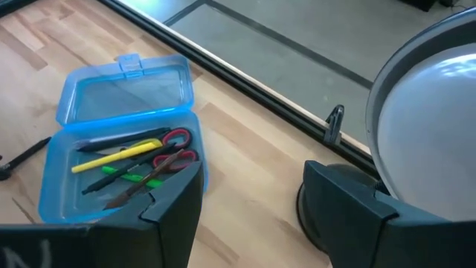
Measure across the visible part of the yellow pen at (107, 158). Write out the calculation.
Actual span ≈ 13.5 cm
Edge pixels: (71, 169), (160, 143)
Span in pixels = sqrt((160 - 71)^2 + (169 - 143)^2) = 93 px
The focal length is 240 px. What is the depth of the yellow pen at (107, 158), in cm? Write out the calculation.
Depth = focal length * actual span / span in pixels = 240 * 13.5 / 93 = 34.8 cm
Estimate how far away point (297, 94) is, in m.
1.532
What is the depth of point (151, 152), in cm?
37.1
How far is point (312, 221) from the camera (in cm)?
32.0
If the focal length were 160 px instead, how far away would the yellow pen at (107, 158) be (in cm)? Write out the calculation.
Depth = focal length * actual span / span in pixels = 160 * 13.5 / 93 = 23.2 cm
